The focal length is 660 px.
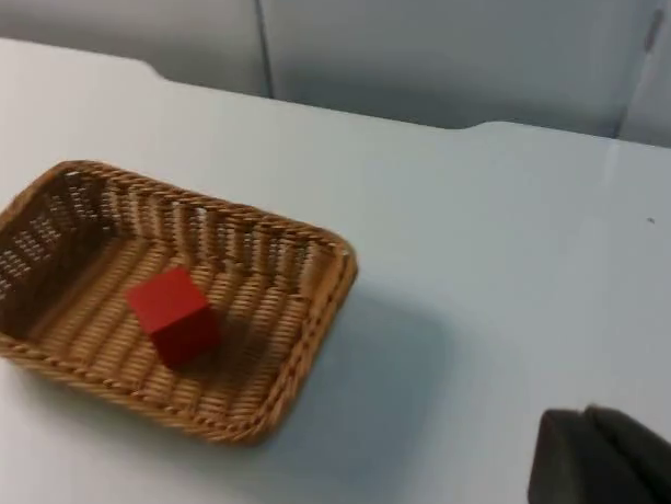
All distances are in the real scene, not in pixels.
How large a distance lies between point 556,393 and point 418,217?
21.5 centimetres

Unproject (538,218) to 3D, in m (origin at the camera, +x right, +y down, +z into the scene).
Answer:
(0.194, -0.032, 0.647)

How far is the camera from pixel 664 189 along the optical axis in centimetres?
67.6

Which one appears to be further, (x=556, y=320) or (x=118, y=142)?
(x=118, y=142)

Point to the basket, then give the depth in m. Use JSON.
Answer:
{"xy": [309, 322], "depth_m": 0.488}

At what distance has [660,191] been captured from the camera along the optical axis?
67.4 cm

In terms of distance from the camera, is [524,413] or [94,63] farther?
[94,63]

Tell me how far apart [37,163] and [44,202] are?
0.426 ft

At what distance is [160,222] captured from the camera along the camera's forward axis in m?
0.594

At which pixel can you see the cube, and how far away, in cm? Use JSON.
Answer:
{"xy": [172, 312], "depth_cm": 50.3}

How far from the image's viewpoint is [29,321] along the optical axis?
559mm

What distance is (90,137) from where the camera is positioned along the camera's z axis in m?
0.729

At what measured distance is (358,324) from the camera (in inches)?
22.00

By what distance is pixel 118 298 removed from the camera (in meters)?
0.575

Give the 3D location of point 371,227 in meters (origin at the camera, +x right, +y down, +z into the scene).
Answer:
(0.035, -0.024, 0.638)

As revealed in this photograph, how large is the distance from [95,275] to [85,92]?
0.961 feet

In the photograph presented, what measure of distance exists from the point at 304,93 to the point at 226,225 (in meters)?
0.339

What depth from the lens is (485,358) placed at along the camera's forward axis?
0.535 m

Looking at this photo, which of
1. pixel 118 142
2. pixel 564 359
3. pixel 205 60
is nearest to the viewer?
pixel 564 359
